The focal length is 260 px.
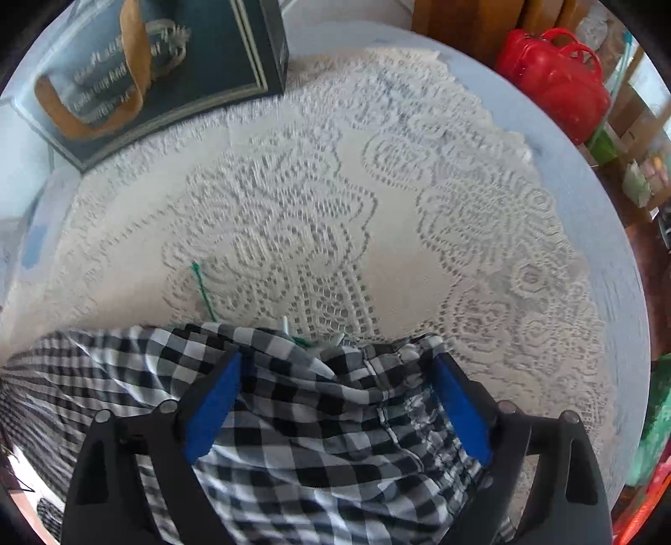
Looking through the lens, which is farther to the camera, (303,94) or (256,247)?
(303,94)

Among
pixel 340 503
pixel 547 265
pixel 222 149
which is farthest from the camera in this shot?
pixel 222 149

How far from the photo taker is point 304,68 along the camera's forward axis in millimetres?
175

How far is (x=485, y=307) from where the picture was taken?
0.391 ft

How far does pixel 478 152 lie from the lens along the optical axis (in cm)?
14.3

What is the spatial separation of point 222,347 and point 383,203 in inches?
4.39

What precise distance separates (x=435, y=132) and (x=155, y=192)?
206 millimetres

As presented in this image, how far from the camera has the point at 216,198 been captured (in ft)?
0.467

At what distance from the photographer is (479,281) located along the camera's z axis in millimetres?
123

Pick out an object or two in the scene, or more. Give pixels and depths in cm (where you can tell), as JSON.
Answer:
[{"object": "checked garment", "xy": [327, 419], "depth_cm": 10.7}, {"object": "red bag", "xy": [554, 88]}, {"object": "dark gift box", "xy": [147, 71]}]

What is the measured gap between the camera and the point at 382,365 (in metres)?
0.110

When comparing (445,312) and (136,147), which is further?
(136,147)

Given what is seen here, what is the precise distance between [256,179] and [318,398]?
0.416ft

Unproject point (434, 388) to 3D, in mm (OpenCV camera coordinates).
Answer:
(45, 47, 105)

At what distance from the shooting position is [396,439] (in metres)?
0.103

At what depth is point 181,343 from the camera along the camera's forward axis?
11.1 cm

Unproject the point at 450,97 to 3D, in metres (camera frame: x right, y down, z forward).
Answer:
(0.096, -0.155, 0.159)

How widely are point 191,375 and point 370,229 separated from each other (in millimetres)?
116
